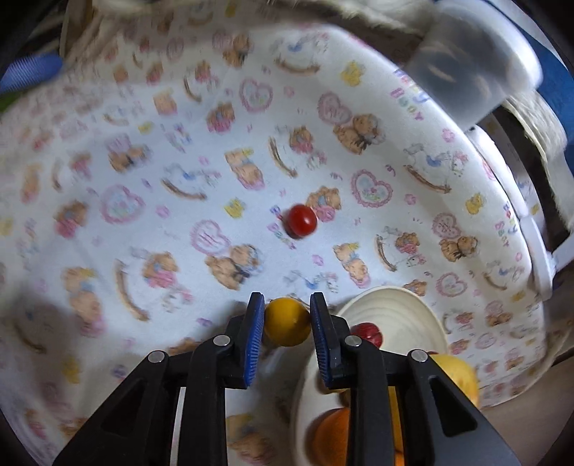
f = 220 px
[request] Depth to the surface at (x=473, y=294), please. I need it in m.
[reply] Roughly 0.165 meters from the viewpoint.
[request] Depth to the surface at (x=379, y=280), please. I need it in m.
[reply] Roughly 0.200 meters from the viewpoint.
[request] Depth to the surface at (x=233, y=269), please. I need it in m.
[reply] Roughly 0.146 meters from the viewpoint.
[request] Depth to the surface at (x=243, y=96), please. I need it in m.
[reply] Roughly 0.169 meters from the viewpoint.
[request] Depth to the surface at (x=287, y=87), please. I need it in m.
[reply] Roughly 0.147 meters from the viewpoint.
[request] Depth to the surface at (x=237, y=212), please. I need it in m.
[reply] Roughly 0.168 meters from the viewpoint.
